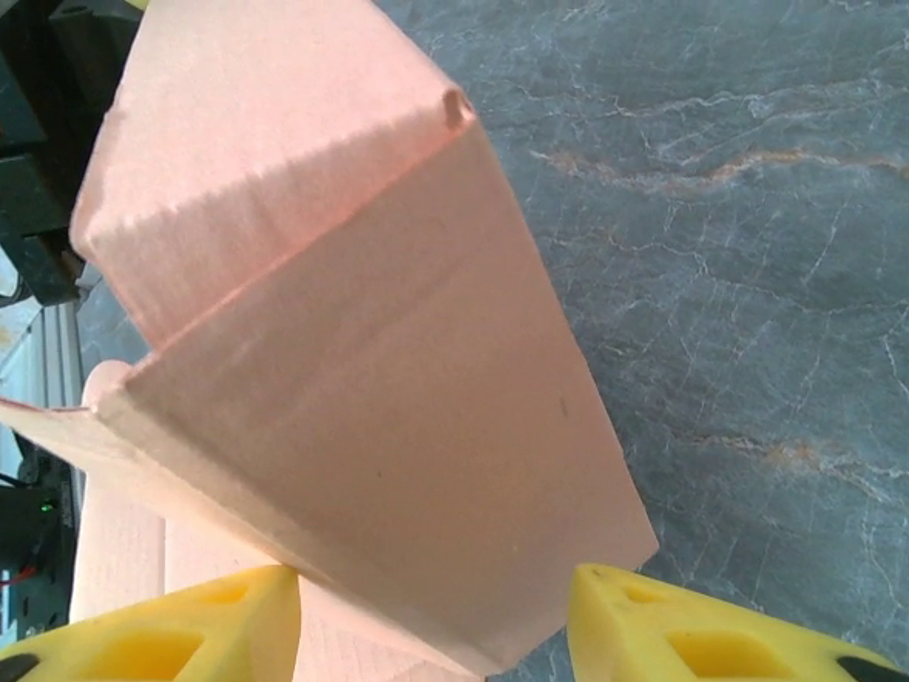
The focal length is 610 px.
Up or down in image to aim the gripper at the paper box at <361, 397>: up
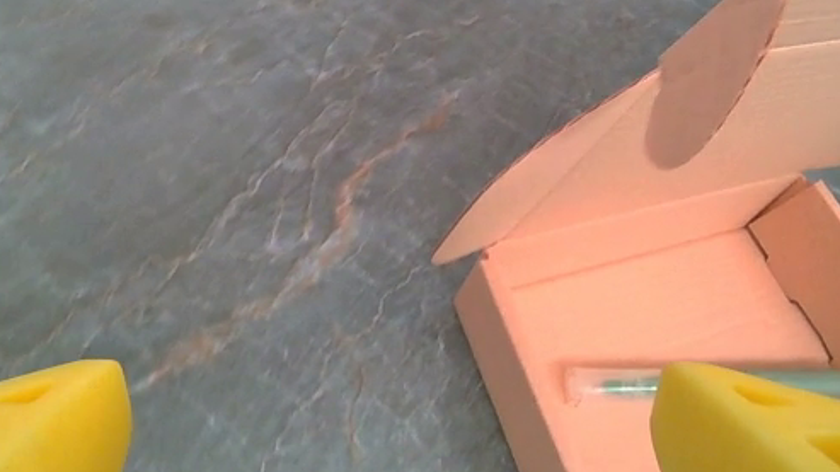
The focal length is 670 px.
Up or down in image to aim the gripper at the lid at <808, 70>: up
